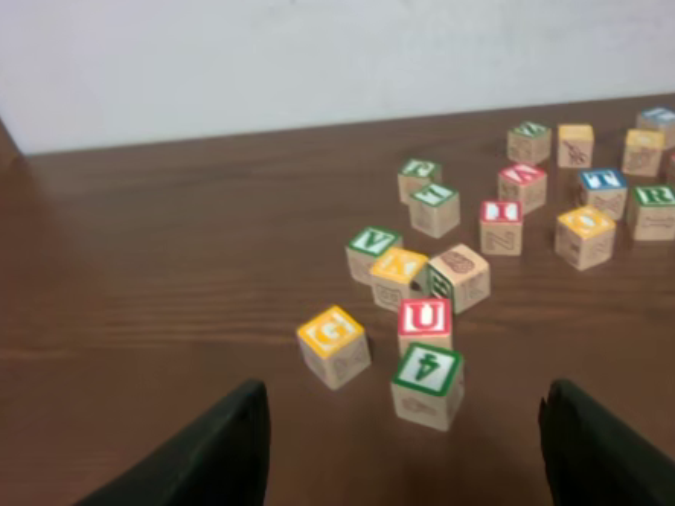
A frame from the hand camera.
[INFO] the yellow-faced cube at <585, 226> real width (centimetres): 3.9
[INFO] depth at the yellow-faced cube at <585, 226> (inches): 13.5
